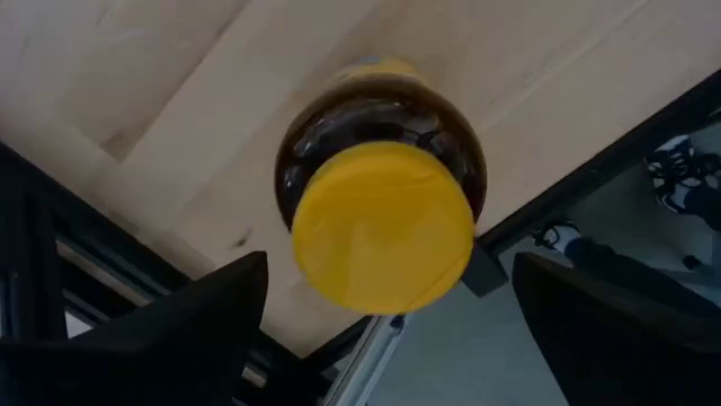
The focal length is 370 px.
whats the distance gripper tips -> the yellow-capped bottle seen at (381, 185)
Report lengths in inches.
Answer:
1.3 inches.
